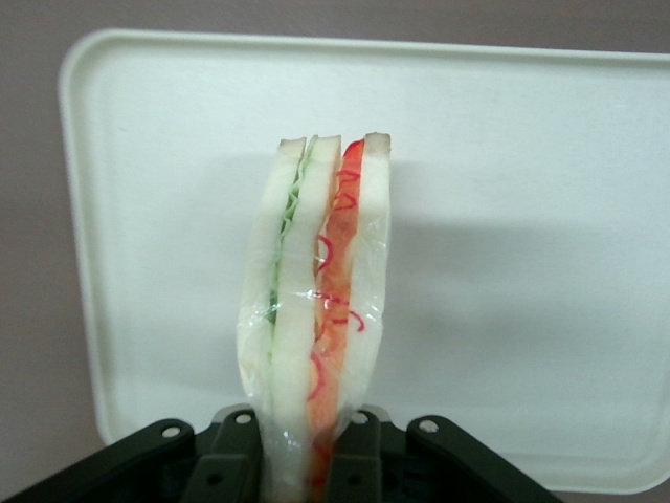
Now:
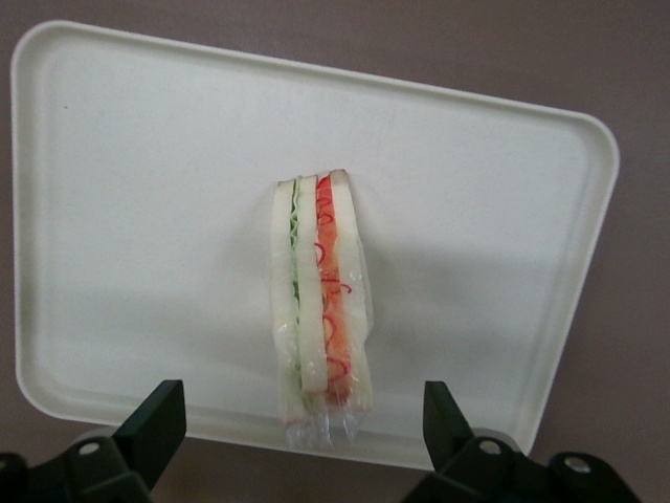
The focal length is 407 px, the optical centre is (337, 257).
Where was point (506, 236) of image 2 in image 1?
[640, 217]
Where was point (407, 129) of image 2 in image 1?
[515, 105]
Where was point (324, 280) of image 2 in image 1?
moved
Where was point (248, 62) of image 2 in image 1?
[322, 49]
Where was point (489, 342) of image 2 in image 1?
[623, 342]
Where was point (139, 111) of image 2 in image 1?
[203, 122]
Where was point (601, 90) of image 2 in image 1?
out of view
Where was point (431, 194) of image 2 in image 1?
[548, 178]
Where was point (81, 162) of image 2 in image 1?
[144, 188]
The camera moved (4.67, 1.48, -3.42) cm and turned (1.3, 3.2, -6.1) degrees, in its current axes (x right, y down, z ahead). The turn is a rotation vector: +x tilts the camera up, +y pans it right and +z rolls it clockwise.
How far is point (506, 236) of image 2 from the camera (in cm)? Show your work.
Same point in image 1: (640, 217)
Lens distortion: small
Corrected for the turn = (640, 217) rotated by (-1.3, -3.2, 6.1) degrees = (608, 258)
Shift in x = 608 - 506 = 102 px
Pixels from centre = 608 - 337 = 271 px
Depth = (focal length * move right - pixels from centre * move ahead) / shift = (407 * 4.67 - 271 * (-3.42)) / 102 = (1900.69 - (-926.82)) / 102 = 2827.51 / 102 = 27.7 cm
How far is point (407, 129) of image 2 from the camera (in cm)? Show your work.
Same point in image 1: (515, 105)
Lens distortion: small
Corrected for the turn = (515, 105) rotated by (-1.3, -3.2, 6.1) degrees = (501, 137)
Shift in x = 501 - 407 = 94 px
Pixels from centre = 501 - 337 = 164 px
Depth = (focal length * move right - pixels from centre * move ahead) / shift = (407 * 4.67 - 164 * (-3.42)) / 94 = (1900.69 - (-560.88)) / 94 = 2461.57 / 94 = 26.2 cm
